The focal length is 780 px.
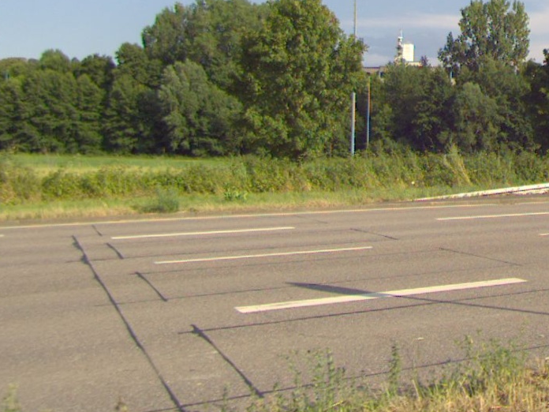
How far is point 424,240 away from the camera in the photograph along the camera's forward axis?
10997 mm

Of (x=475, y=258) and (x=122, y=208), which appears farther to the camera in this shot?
(x=122, y=208)

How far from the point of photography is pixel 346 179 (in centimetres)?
2389

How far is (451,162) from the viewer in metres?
24.8

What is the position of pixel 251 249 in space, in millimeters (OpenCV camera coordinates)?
(-262, 540, 10598)

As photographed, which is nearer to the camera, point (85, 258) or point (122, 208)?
point (85, 258)

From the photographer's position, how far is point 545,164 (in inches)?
1018

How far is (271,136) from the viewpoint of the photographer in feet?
109

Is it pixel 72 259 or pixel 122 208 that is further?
pixel 122 208

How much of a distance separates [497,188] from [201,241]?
11.3 metres

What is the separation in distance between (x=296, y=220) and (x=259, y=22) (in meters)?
19.6

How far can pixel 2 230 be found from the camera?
14453 mm

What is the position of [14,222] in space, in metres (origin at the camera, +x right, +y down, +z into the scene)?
(-4.54, 0.21, 15.85)

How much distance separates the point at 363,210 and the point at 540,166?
12.1 metres

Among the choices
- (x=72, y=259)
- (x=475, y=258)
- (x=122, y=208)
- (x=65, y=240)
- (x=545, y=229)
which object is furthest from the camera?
(x=122, y=208)

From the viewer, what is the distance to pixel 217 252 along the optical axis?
10369 mm

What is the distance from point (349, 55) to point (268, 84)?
365 centimetres

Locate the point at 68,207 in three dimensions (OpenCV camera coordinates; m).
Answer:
(-3.94, -0.04, 17.06)

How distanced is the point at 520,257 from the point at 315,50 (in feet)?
79.3

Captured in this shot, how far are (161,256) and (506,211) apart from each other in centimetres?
752

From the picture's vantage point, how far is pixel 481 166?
83.6 feet

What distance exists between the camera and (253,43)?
107ft

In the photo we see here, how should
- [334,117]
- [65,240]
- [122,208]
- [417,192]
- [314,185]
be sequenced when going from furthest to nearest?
[334,117] > [314,185] > [417,192] > [122,208] > [65,240]
